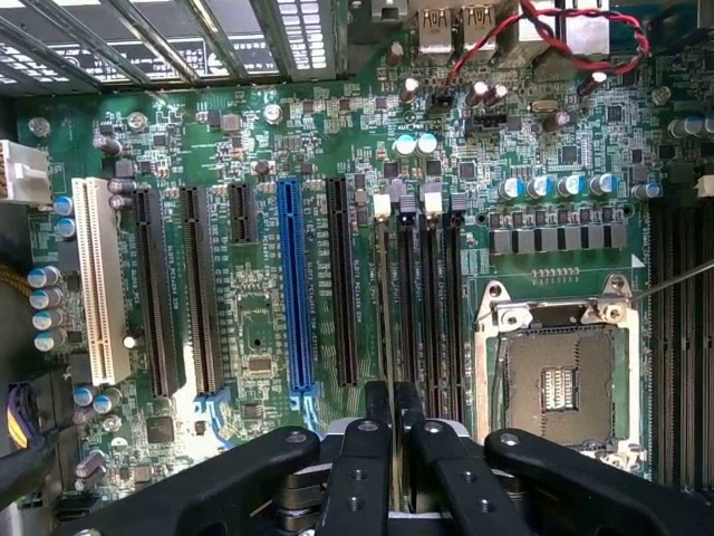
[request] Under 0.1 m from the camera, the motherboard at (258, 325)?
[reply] no
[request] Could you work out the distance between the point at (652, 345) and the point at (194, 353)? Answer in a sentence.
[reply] The real-world distance between the point at (652, 345) and the point at (194, 353) is approximately 0.207 m.
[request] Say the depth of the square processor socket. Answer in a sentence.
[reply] The distance between the camera and the square processor socket comes out to 0.200 m.
